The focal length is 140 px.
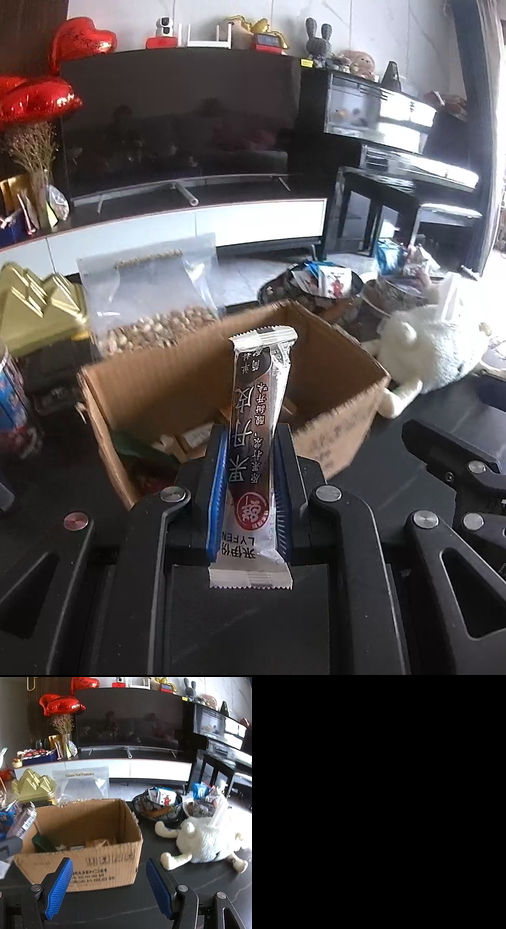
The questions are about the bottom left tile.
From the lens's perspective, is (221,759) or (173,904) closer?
(173,904)

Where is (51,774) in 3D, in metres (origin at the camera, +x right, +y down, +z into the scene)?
(-0.759, -0.319, 1.318)

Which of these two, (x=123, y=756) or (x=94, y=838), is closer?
(x=94, y=838)

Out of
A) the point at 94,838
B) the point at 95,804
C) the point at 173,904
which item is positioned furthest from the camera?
the point at 94,838

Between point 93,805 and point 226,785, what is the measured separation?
1.698 meters

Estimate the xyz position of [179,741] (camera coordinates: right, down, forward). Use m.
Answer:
(0.664, -0.763, 1.543)

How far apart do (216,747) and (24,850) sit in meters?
1.656

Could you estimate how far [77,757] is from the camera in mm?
1366

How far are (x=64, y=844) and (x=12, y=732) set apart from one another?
10.828 feet

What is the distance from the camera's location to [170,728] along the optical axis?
1452mm

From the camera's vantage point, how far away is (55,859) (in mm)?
193

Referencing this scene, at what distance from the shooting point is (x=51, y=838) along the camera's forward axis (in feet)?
1.117

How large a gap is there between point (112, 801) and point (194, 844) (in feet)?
0.794

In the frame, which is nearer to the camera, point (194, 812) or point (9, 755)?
point (194, 812)

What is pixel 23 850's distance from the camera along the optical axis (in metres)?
0.221

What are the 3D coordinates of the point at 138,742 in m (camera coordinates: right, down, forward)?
(0.159, -0.700, 1.539)

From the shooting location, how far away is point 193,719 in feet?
4.099

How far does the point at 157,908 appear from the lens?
24.9 centimetres

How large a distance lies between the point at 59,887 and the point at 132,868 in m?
0.200

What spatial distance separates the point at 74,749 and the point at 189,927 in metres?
1.619

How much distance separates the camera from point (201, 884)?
29.7 cm

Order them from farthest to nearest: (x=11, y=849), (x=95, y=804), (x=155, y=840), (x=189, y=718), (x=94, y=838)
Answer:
(x=189, y=718), (x=155, y=840), (x=94, y=838), (x=95, y=804), (x=11, y=849)

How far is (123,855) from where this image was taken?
0.733ft
